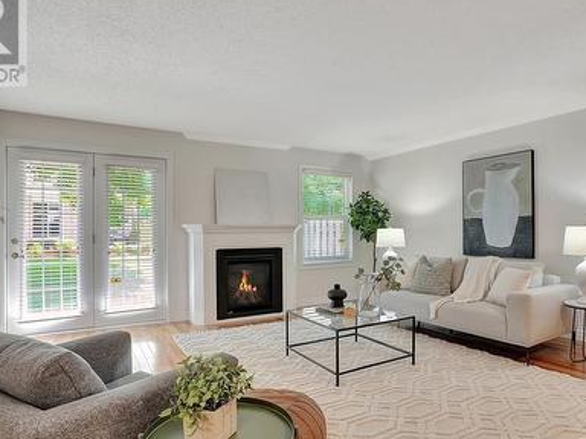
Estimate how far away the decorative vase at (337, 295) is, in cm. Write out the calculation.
Edges: (337, 283), (337, 308)
Real span ≈ 25.2 cm
Apparent span = 308 - 283 = 25 px
Focal length ≈ 380 px
Depth = focal length × real span / apparent span = 380 × 25.2 / 25 = 383.0 cm
